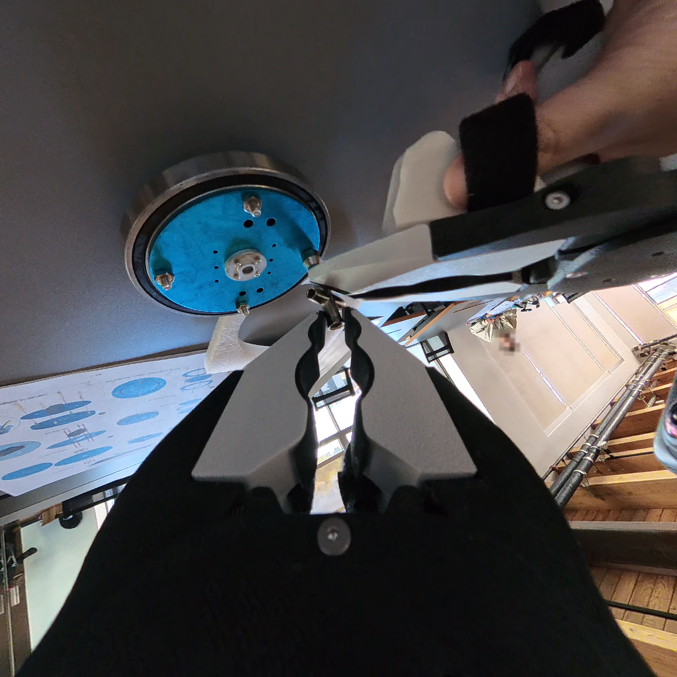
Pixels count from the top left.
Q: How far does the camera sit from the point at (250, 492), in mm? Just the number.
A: 60
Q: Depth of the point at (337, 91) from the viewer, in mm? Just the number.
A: 115
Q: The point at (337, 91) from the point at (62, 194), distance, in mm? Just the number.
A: 111
